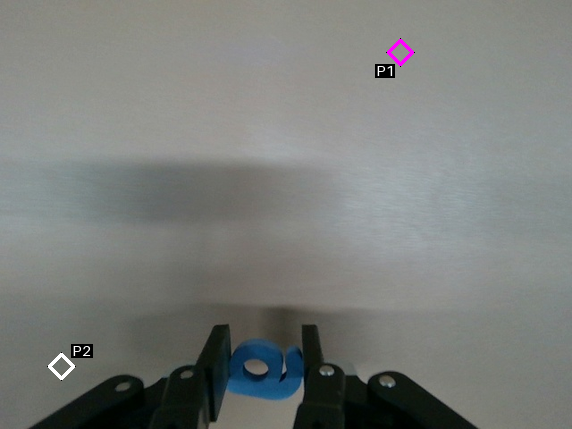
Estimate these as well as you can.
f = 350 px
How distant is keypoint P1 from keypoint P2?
About 0.237 m, straight-line.
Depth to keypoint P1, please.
Looks like 0.170 m.
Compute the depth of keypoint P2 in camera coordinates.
0.180 m from the camera.
